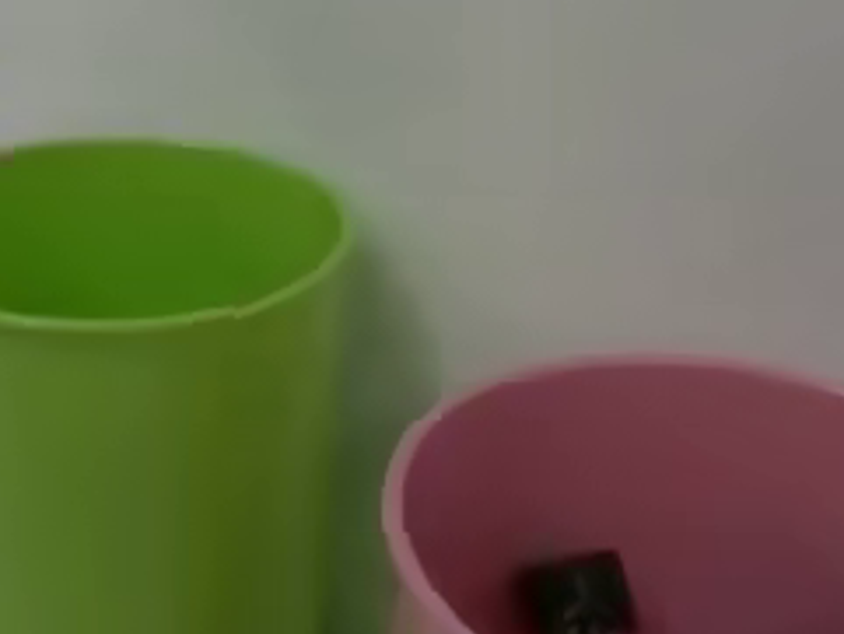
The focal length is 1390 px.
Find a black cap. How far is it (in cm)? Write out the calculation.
Location: (576, 597)
Edges: (519, 615), (628, 588)
Span in the image = √((628 − 519)² + (615 − 588)²) = 112 px
Physical span ≈ 3.2 cm
Depth = focal length × physical span / span in the image = 1390 × 3.2 / 112 = 39.7 cm
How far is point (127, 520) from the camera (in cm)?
43.0
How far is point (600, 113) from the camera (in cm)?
43.1
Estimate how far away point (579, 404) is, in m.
0.387
